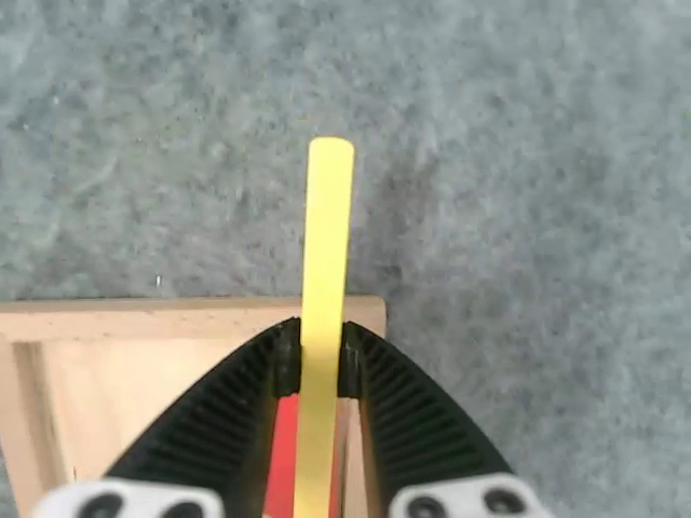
Operator: Estimate the distance from the camera to the spot at pixel (348, 382).
(A) 1.9 cm
(B) 6.6 cm
(C) 12.1 cm
(D) 3.5 cm
Robot: (C) 12.1 cm
Operator: Compute the depth of the spot at pixel (511, 418) in camera coordinates.
(A) 13.3 cm
(B) 27.8 cm
(C) 19.3 cm
Robot: (C) 19.3 cm
Operator: 9.9 cm — is the spot at pixel (15, 221) closer than that to the camera?
(A) Yes
(B) No
Robot: (B) No
Operator: need distance the spot at pixel (259, 159) to the spot at pixel (15, 221)
(A) 7.2 cm
(B) 14.6 cm
(C) 3.6 cm
(D) 1.8 cm
Robot: (A) 7.2 cm
Operator: For this image, determine the depth of the spot at pixel (610, 222).
(A) 16.9 cm
(B) 53.8 cm
(C) 30.2 cm
Robot: (A) 16.9 cm
Operator: what depth is the spot at pixel (259, 159) at
(A) 9.5 cm
(B) 14.4 cm
(C) 6.2 cm
Robot: (B) 14.4 cm
Operator: Give an estimate of the distance between the spot at pixel (610, 222) and the spot at pixel (511, 418).
(A) 20.3 cm
(B) 8.3 cm
(C) 13.0 cm
Robot: (B) 8.3 cm
Operator: Estimate depth: the spot at pixel (472, 208).
(A) 16.0 cm
(B) 8.5 cm
(C) 30.1 cm
(D) 56.5 cm
Robot: (A) 16.0 cm
